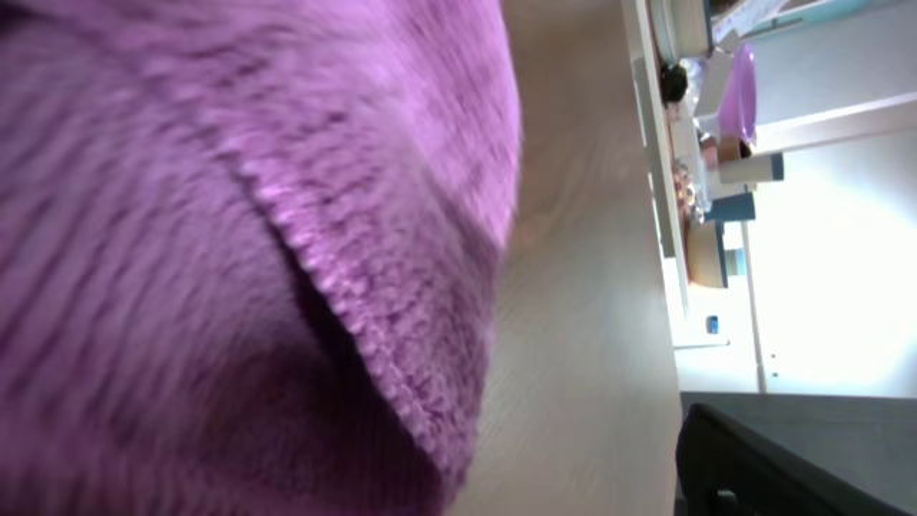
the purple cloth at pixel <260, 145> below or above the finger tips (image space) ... above
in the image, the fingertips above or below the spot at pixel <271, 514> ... above
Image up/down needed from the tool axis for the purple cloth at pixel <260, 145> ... up
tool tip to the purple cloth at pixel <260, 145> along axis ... 1.4 inches
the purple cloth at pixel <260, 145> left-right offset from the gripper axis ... 1.8 inches to the left
